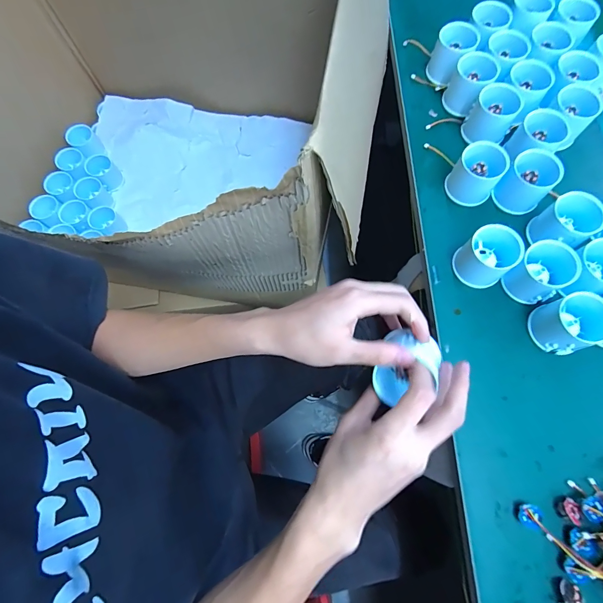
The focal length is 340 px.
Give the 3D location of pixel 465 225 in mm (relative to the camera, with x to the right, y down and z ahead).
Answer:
(201, -93, 423)

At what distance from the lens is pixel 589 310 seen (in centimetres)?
35.8

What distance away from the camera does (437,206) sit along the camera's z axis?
1.410 ft

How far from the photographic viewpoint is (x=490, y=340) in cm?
38.0

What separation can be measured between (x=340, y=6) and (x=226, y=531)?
538 mm

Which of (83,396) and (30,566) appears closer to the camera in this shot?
(30,566)

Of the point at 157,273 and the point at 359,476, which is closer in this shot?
the point at 359,476

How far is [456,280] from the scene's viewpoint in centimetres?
40.2

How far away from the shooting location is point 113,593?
0.251 metres

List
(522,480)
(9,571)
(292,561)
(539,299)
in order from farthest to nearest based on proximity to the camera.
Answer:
1. (539,299)
2. (522,480)
3. (292,561)
4. (9,571)

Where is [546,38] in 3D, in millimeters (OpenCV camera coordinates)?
(316, -340, 445)

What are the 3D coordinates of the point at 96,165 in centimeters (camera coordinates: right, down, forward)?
(-39.8, -26.5, 67.0)

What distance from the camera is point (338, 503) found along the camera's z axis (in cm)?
26.3

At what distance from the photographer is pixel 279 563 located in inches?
10.60

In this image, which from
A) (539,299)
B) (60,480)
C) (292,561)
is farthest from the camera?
(539,299)

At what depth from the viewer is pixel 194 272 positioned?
486 millimetres

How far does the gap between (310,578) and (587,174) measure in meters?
0.551

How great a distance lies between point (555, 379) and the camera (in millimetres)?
361

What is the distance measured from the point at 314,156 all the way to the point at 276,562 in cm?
31.7

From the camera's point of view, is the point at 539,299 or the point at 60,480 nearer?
the point at 60,480

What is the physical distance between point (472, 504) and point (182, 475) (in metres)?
0.297

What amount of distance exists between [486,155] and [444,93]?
14.2 cm

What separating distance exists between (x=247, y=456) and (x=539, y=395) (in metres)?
0.634
